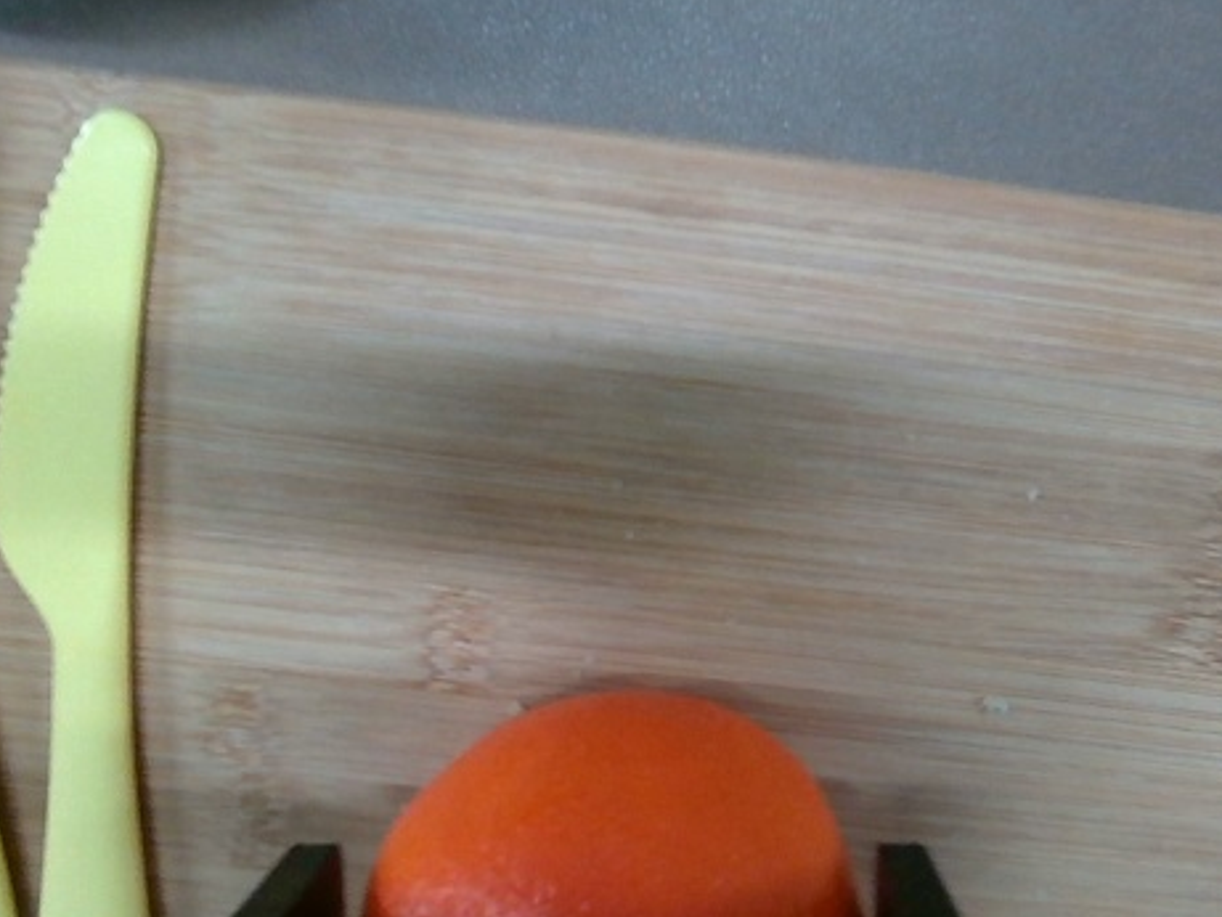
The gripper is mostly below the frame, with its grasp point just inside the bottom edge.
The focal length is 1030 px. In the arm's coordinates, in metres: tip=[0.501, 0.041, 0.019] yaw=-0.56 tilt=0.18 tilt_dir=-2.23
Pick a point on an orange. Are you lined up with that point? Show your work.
Orange: at (597, 915)
Going straight down, the gripper lands at: (614, 832)
Offset right in the picture ≈ 0.002 m
Offset up in the picture ≈ 0.021 m (as if seen from straight overhead; perspective puts the point's pixel below the landing spot)
Picture right, in the arm's axes = (cos(yaw), sin(yaw)) = (cos(-0.56), sin(-0.56)) = (0.847, -0.531)
Picture up, in the arm's axes = (-sin(yaw), cos(yaw)) = (0.531, 0.847)
Move = offset right · picture right + offset up · picture up = 0.002 · (0.847, -0.531) + 0.021 · (0.531, 0.847) = (0.013, 0.017) m
Target = tip + move = (0.501, 0.041) + (0.013, 0.017) = (0.514, 0.058) m
Length of the move = √(0.013² + 0.017²) = 0.021 m
Lined up (within 0.02 m)? 0.021 ≥ 0.02, so no
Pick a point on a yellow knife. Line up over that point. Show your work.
Yellow knife: at (86, 557)
Going straight down, the gripper lands at: (614, 832)
Offset right in the picture ≈ -0.082 m
Offset up in the picture ≈ 0.051 m
Picture right, in the arm's axes = (cos(yaw), sin(yaw)) = (cos(-0.56), sin(-0.56)) = (0.847, -0.531)
Picture up, in the arm's axes = (-sin(yaw), cos(yaw)) = (0.531, 0.847)
Move = offset right · picture right + offset up · picture up = -0.082 · (0.847, -0.531) + 0.051 · (0.531, 0.847) = (-0.042, 0.087) m
Target = tip + move = (0.501, 0.041) + (-0.042, 0.087) = (0.459, 0.128) m
Length of the move = √((-0.042)² + 0.087²) = 0.097 m
Lined up before moving (within 0.02 m)? 0.097 ≥ 0.02, so no
